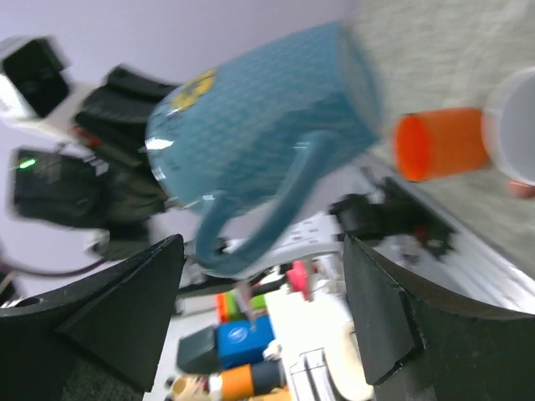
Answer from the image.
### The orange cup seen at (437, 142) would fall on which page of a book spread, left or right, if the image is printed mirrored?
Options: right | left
left

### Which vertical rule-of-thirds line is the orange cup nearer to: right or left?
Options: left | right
right

